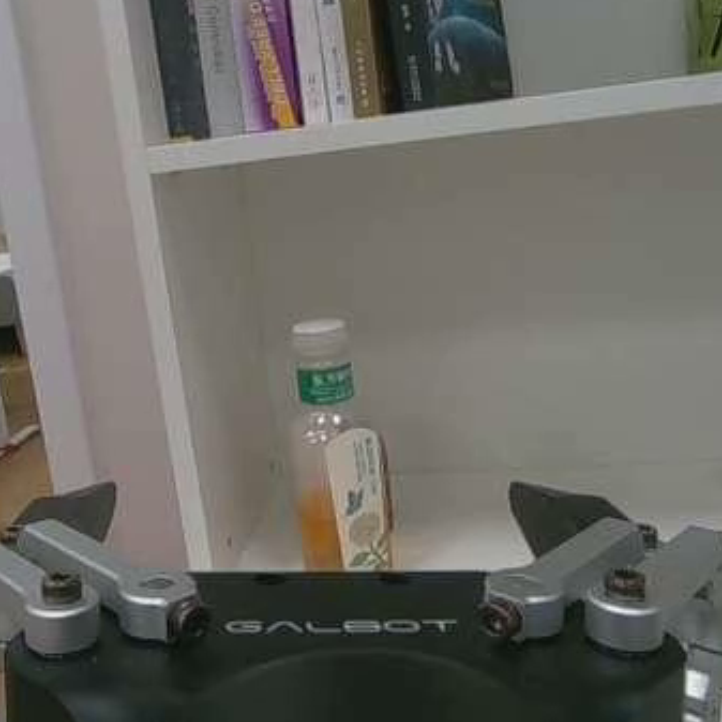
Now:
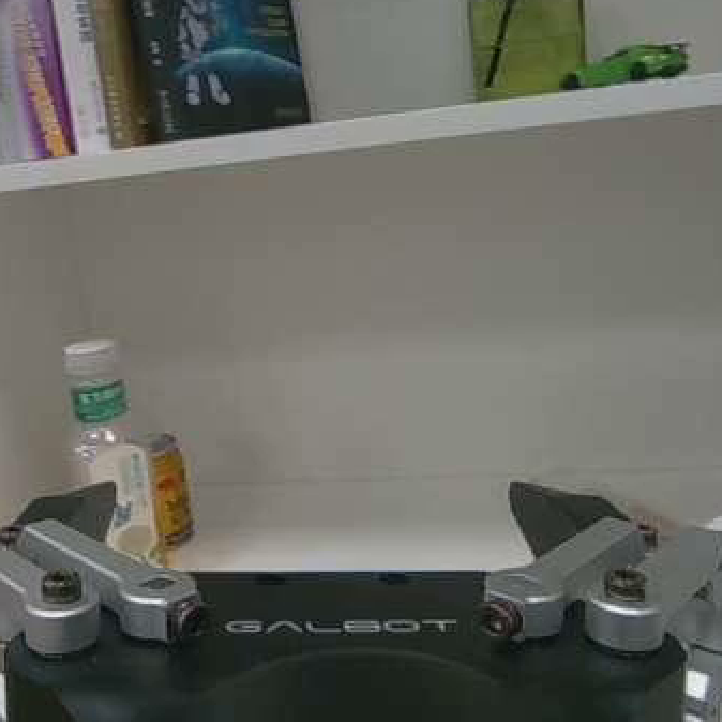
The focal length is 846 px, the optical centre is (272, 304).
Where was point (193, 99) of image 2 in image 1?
[438, 66]
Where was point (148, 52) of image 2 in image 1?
[400, 16]
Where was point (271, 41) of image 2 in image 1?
[483, 11]
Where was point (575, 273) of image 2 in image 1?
out of view
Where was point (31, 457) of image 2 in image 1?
[229, 444]
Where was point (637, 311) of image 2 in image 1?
out of view
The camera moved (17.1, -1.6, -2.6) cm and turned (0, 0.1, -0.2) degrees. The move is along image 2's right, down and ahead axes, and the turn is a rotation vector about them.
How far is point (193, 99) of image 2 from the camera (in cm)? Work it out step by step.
Match in image 1: (438, 66)
Lens distortion: small
Without the rotation = (438, 66) rotated by (0, -0.1, 0.2) degrees = (437, 67)
Disparity in x = 437 - 193 = 244 px
Pixels from centre = 437 - 272 = 165 px
Depth = (focal length * move right - pixels from centre * move ahead) / disparity = (846 * 17.1 - 165 * (-2.6)) / 244 = (14466.6 - (-429)) / 244 = 14895.6 / 244 = 61.0 cm
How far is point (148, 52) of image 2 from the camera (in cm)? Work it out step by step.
Match in image 1: (400, 16)
Lens distortion: small
Without the rotation = (400, 16) rotated by (0, -0.1, 0.2) degrees = (399, 17)
Disparity in x = 399 - 148 = 251 px
Pixels from centre = 399 - 272 = 127 px
Depth = (focal length * move right - pixels from centre * move ahead) / disparity = (846 * 17.1 - 127 * (-2.6)) / 251 = (14466.6 - (-330.2)) / 251 = 14796.8 / 251 = 59.0 cm
